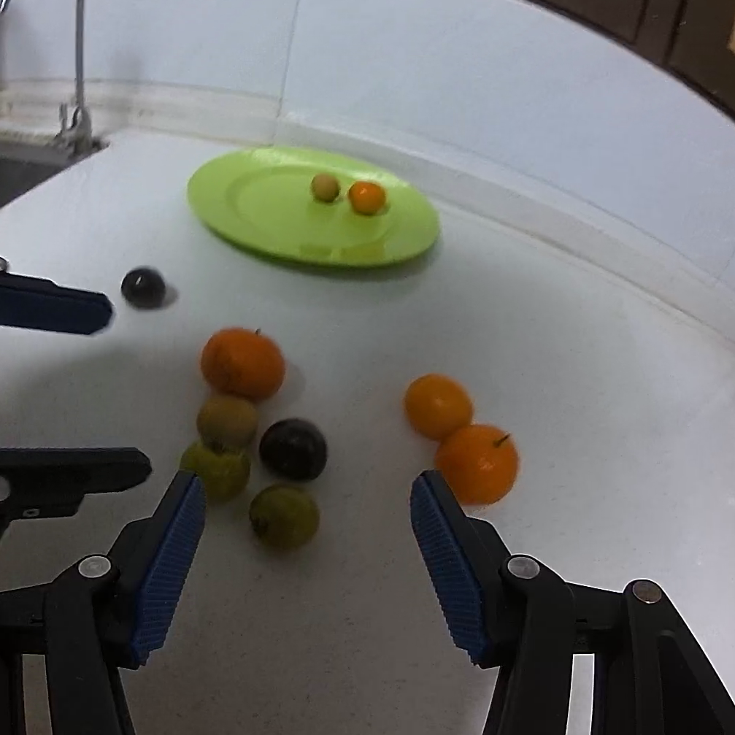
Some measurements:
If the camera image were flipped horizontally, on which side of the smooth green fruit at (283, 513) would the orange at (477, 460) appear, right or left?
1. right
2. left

2. left

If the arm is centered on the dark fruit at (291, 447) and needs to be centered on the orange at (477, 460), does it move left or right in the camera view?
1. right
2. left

1. right

